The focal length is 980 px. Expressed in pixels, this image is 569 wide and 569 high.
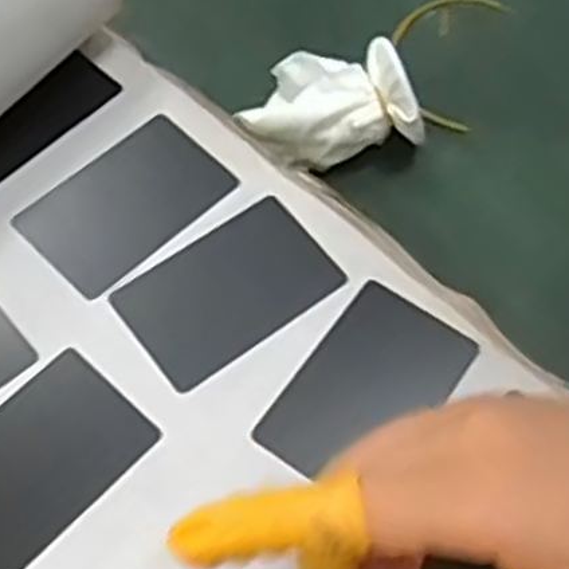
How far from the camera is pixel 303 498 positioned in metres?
0.257

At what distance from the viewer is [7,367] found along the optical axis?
38.2cm

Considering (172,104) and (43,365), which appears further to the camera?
(172,104)

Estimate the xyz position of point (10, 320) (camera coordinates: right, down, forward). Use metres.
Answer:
(-0.108, 0.014, 0.391)

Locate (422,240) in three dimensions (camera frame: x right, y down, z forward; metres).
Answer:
(0.066, -0.021, 0.469)

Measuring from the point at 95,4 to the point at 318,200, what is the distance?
0.419 ft

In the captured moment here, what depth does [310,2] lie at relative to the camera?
53.2 centimetres

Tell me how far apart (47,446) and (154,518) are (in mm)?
51

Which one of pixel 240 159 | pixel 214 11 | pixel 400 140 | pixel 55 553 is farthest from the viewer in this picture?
pixel 214 11

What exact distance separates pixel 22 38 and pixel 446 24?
0.228 m

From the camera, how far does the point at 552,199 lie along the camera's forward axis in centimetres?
47.7

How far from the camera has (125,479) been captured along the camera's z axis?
363 millimetres

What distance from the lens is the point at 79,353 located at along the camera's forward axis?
0.387m

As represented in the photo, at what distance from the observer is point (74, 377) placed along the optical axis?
0.383 meters

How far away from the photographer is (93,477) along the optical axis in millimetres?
365

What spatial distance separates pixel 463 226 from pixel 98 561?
0.757 feet

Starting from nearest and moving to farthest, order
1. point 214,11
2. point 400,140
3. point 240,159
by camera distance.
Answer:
point 240,159
point 400,140
point 214,11

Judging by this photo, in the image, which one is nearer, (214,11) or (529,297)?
(529,297)

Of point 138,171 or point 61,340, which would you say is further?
point 138,171

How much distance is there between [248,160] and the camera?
0.431 m

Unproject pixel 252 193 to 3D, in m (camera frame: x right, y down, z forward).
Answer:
(-0.014, -0.039, 0.425)

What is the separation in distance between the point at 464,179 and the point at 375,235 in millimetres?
80

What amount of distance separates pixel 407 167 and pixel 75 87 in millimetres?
162
